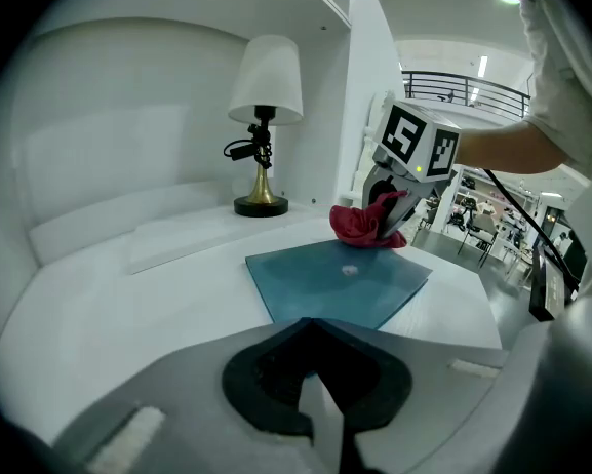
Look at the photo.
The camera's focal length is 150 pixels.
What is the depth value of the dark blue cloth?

no dark blue cloth visible

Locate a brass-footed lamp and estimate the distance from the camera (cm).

263,118, 28.7 cm

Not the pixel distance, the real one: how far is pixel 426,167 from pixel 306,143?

34.2 cm

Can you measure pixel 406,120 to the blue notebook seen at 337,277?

19.0 cm

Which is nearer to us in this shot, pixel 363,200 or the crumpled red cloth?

the crumpled red cloth

